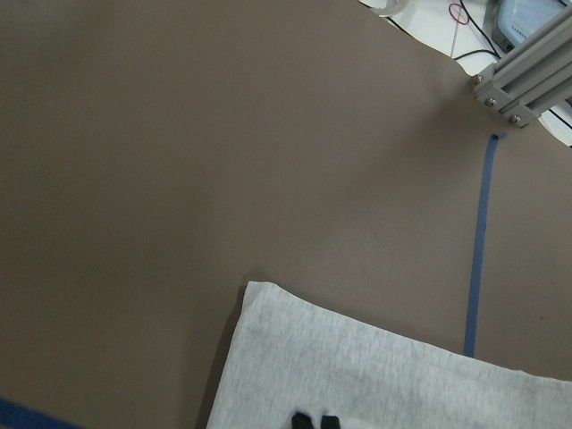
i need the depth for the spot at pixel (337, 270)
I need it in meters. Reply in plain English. Measured from the camera, the spot at pixel (337, 270) is 0.289 m away.
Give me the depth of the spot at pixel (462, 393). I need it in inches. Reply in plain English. The camera is separated from the spot at pixel (462, 393) by 11.6 in.
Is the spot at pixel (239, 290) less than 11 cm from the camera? No.
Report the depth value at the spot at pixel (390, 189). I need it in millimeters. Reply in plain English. Looking through the camera, the spot at pixel (390, 189) is about 336 mm away.
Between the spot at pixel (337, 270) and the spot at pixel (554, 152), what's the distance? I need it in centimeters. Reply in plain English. Between the spot at pixel (337, 270) and the spot at pixel (554, 152), the distance is 31.7 cm.
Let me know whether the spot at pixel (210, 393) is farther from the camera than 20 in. No.
